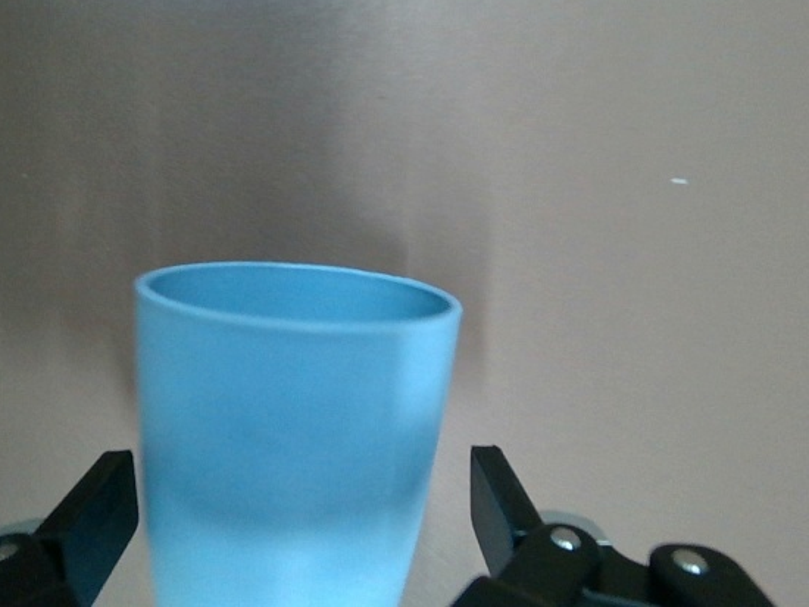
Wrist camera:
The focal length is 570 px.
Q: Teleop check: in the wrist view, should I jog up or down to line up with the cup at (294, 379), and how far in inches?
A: 1.5 up
